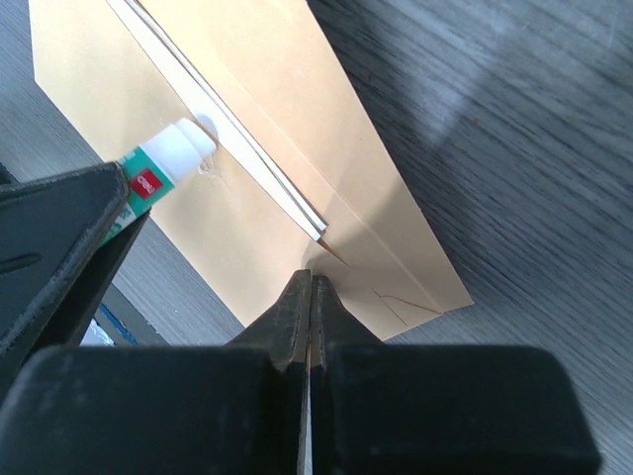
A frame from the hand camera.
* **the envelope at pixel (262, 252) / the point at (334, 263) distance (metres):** 0.038
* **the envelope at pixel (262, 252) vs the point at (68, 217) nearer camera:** point at (68, 217)
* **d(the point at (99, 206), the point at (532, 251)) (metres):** 0.127
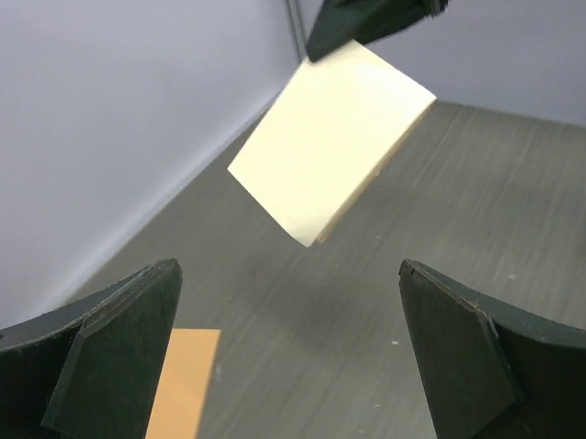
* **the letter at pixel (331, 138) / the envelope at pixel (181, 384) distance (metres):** 0.413
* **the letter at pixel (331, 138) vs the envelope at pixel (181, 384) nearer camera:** letter
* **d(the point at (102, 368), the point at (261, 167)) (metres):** 0.199
